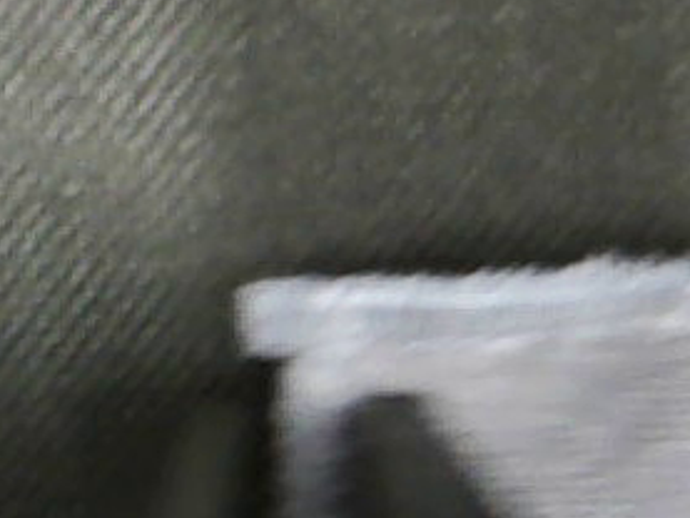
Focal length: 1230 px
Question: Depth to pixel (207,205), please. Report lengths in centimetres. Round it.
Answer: 12 centimetres.

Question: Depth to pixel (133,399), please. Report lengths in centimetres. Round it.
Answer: 12 centimetres.

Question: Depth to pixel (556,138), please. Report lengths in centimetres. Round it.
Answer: 12 centimetres.

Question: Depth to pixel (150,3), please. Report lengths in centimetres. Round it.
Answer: 11 centimetres.

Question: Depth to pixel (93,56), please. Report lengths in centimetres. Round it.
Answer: 11 centimetres.

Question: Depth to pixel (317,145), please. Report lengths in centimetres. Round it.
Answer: 12 centimetres.

